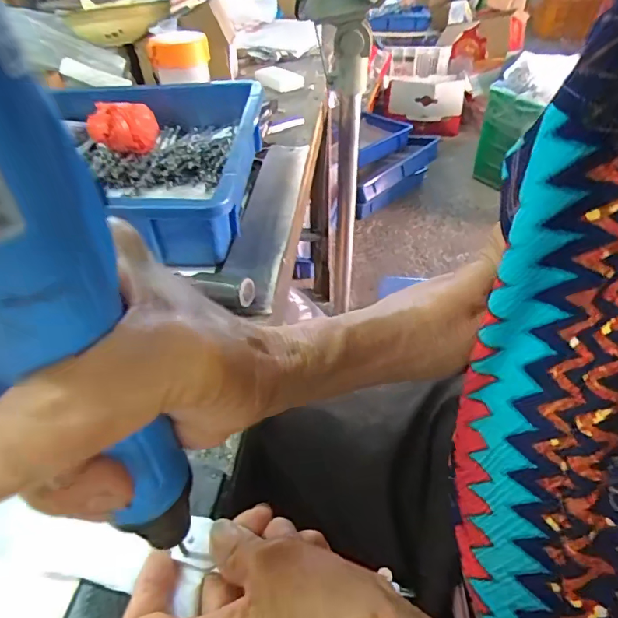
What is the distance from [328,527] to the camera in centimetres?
34.7

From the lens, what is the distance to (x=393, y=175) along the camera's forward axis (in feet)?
5.807

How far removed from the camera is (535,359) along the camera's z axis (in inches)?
8.20

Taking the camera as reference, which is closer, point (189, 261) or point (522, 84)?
point (189, 261)

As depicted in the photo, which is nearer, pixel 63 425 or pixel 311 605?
pixel 63 425

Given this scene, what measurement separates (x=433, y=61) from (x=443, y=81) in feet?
0.862

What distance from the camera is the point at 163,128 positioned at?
592 millimetres

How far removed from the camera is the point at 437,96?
7.768ft

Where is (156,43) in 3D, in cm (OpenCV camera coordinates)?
(-18.8, -32.7, 56.1)

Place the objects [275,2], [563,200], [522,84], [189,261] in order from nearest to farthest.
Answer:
1. [563,200]
2. [189,261]
3. [275,2]
4. [522,84]

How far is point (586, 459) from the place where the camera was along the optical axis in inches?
6.85

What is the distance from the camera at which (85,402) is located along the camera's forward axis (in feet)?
0.317

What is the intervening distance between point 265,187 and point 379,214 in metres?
1.343

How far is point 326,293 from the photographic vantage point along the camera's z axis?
148.6 cm

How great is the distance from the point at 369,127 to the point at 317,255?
1.051m

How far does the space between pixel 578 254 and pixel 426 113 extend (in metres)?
2.498

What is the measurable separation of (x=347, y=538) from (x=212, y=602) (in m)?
0.161

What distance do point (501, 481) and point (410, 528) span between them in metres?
0.136

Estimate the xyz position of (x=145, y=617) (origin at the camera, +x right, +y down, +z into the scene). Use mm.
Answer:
(-66, 125, 184)

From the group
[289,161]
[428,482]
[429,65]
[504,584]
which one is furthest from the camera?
[429,65]

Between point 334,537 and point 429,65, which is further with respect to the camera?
point 429,65

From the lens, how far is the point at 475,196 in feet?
6.194

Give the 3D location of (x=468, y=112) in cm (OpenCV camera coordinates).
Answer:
(85.7, -105.8, 244.6)
